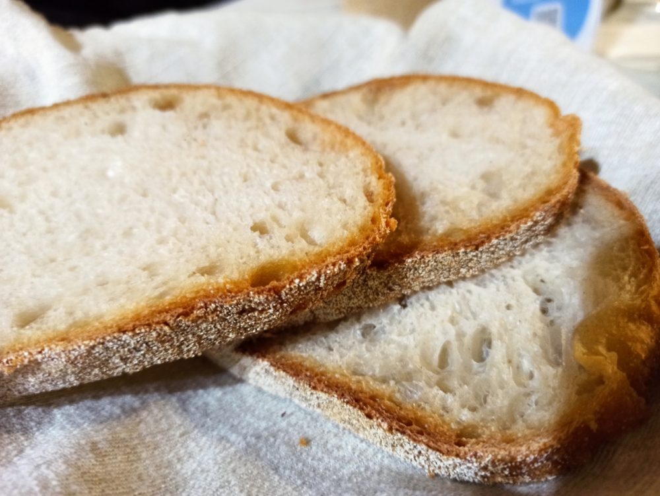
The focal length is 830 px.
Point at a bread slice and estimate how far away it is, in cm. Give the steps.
Position in the image: (455, 177)
Edges: (300, 319), (542, 98)
Size in the image = sqrt((542 - 300)^2 + (319 - 98)^2) = 328 px
Actual size: about 9.0 cm
Distance = focal length * actual size / size in the image = 830 * 9.0 / 328 = 22.8 cm
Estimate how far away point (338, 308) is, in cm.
21.2
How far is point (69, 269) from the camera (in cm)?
19.9
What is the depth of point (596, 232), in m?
0.218
